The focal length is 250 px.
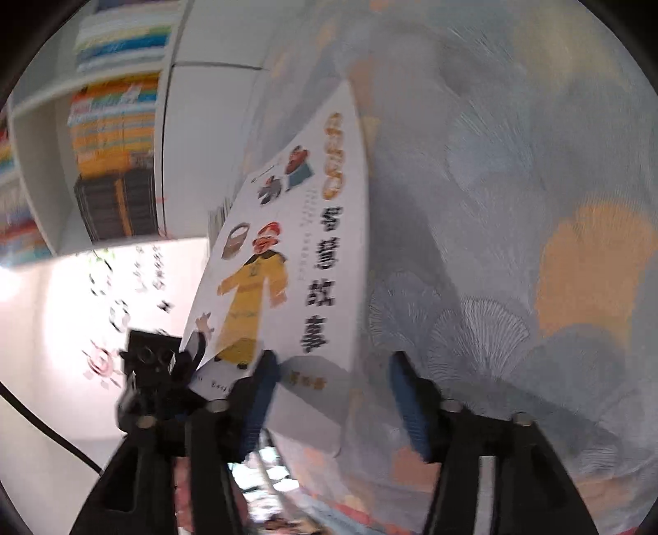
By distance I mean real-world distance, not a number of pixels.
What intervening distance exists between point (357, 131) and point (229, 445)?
183mm

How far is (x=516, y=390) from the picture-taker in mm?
83

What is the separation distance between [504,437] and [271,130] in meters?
0.371

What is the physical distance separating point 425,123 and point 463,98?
27 millimetres

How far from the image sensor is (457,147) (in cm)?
9.9

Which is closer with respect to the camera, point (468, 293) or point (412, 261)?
point (468, 293)

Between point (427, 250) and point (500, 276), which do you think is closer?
point (500, 276)

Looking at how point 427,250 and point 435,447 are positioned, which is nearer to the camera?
point 435,447

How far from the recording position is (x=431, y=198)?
117 millimetres

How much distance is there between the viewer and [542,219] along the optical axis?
0.073m

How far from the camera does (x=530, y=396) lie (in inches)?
3.05

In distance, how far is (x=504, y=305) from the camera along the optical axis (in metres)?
0.090

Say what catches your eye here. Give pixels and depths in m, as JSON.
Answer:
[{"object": "table", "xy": [473, 240], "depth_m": 0.101}]

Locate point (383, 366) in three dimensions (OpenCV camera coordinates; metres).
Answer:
(0.033, 0.052, 0.155)

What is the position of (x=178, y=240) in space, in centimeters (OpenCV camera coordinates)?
(-42.0, -12.4, 60.2)

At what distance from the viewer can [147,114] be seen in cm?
28.4

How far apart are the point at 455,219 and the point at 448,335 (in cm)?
5.6

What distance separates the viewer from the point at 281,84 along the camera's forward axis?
25.7 centimetres
